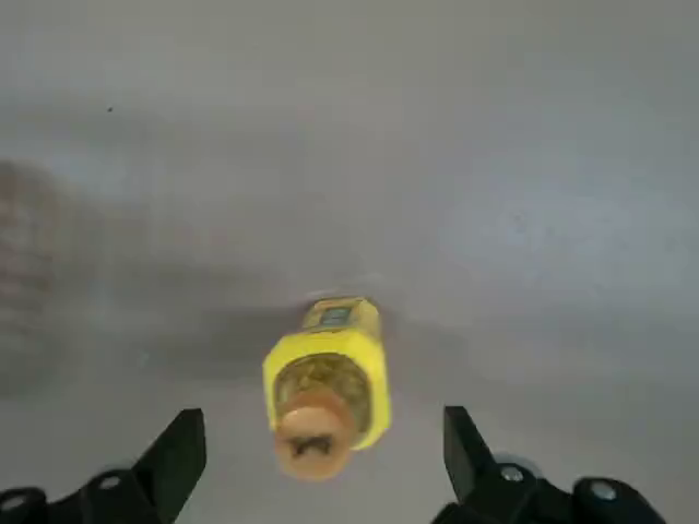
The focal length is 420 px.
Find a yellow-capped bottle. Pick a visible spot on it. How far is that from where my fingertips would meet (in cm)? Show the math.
Where the fingertips would meet: pixel (327, 412), depth ~ 15.6 cm
Yellow-capped bottle: pixel (326, 384), depth ~ 19.7 cm
Ahead = object depth - fingertip depth = 19.7 - 15.6 = 4.1 cm
Right of the fingertips ~ -0.3 cm
Down from the fingertips ~ 0.2 cm
Distance = sqrt(ahead**2 + right**2 + down**2) = sqrt(4.1**2 + (-0.3)**2 + 0.2**2) = 4.1 cm
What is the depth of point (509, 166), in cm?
35.9
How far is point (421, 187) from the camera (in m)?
0.362
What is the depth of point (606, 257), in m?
0.358
